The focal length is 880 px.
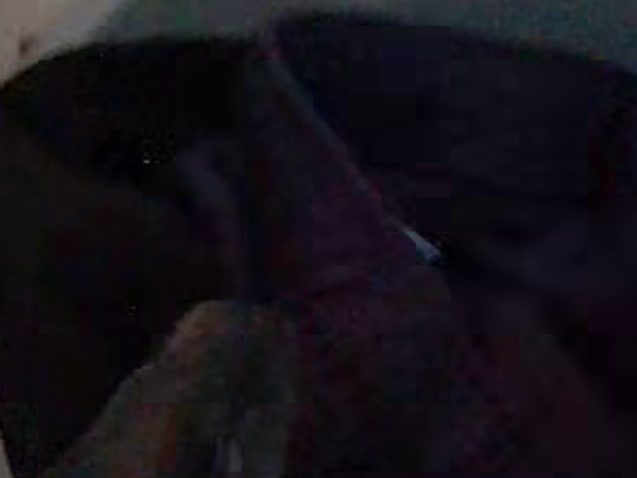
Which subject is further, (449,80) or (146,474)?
(449,80)

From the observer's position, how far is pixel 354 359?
182mm

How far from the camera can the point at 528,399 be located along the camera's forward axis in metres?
0.171

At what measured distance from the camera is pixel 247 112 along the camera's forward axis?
229 millimetres

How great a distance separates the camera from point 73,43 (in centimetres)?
28.4

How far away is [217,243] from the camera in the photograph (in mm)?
204

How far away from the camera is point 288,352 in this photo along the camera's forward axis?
102mm

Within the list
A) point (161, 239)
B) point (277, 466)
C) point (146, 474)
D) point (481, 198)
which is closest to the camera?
point (146, 474)

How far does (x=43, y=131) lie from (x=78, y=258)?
0.039 meters

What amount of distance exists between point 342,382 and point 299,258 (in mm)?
32

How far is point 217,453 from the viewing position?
72 mm

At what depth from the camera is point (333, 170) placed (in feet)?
0.692

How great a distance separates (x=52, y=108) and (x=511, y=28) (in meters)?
0.226

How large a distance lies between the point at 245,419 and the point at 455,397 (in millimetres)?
101

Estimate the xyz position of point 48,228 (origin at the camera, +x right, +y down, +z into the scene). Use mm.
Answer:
(-56, -2, 194)

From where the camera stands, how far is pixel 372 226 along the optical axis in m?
0.199

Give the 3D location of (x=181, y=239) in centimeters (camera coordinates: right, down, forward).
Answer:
(-3.0, 0.0, 19.8)

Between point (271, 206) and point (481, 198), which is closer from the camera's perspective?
point (271, 206)

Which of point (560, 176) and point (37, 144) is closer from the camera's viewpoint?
point (37, 144)

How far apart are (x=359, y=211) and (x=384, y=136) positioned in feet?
0.263

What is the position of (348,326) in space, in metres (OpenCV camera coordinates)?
(0.007, 0.019, 0.186)

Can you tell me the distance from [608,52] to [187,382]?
34.2 cm

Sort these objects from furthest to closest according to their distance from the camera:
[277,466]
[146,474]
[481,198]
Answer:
[481,198]
[277,466]
[146,474]
